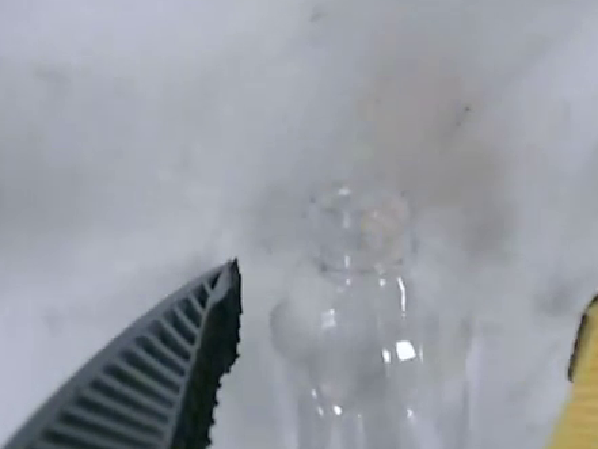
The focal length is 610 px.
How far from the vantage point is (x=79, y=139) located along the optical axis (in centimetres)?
13.1

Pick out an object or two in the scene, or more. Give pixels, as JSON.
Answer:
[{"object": "clear uncapped bottle", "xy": [368, 391]}]

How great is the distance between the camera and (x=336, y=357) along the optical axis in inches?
5.45

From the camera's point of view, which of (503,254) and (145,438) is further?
(503,254)

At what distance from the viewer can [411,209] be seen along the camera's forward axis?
0.137 meters

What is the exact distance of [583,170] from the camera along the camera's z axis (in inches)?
5.21

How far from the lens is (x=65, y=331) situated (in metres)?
0.154

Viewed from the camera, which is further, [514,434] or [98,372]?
[514,434]

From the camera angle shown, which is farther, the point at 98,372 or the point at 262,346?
the point at 262,346

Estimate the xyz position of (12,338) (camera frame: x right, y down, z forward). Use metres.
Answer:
(-0.072, 0.028, 0.155)

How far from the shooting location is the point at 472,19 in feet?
0.387

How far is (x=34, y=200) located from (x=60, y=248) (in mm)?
13

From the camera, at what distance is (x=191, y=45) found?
12.1 centimetres

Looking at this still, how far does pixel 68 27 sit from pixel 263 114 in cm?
4.3

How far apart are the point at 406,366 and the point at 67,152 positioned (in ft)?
0.289

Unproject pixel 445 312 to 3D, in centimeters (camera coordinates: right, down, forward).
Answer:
(3.2, 1.9, 13.6)

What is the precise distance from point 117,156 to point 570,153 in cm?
9.7

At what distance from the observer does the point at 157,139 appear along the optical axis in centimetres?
13.0
